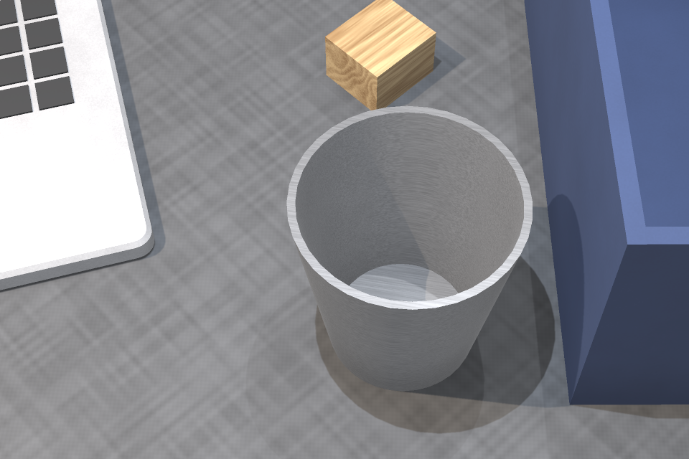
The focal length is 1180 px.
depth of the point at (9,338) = 19.3 inches.
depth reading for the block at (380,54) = 21.1 inches.
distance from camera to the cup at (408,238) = 19.3 inches.
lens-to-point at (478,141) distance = 17.1 inches.
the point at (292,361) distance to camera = 19.0 inches.
